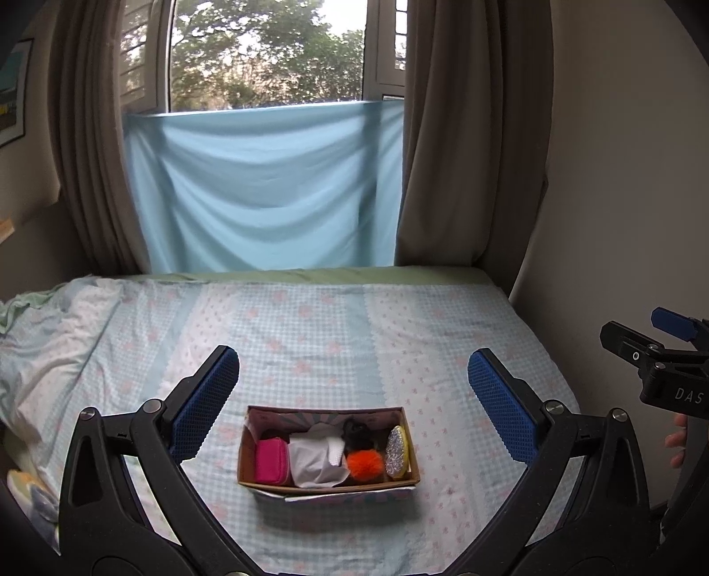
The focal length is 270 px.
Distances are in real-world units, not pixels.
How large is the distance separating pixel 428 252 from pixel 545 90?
0.842m

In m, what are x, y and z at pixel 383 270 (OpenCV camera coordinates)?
(0.111, -0.005, 1.057)

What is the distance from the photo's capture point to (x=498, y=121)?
76.3 cm

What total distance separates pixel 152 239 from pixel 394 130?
1.253 metres

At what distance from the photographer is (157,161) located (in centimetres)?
90.3

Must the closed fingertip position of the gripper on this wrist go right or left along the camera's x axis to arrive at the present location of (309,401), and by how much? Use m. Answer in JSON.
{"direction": "left", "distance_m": 0.107}

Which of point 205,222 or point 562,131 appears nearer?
point 562,131

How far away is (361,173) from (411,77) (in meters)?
0.458

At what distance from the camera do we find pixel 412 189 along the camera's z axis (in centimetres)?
92.9

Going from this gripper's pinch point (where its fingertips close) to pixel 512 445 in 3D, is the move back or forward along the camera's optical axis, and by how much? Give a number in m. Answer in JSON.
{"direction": "back", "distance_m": 0.061}

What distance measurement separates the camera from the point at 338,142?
1000mm

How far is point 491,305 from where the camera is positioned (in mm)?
884

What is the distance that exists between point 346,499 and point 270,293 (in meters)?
0.693

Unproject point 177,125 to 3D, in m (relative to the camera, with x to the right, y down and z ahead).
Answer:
(-0.744, -0.613, 0.847)

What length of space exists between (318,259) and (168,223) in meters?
0.776

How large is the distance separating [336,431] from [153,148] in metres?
1.273

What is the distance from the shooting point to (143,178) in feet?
3.028

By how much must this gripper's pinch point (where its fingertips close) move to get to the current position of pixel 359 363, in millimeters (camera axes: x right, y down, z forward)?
(12, 210, 566)

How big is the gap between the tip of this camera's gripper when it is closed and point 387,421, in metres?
0.485

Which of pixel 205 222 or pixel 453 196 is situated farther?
pixel 205 222

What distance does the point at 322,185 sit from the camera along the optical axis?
3.574 feet

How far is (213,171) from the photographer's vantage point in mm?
987

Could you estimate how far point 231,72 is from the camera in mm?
803

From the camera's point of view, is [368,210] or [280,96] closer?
[280,96]

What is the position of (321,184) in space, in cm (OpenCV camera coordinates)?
(-13.6, -36.0, 108.7)
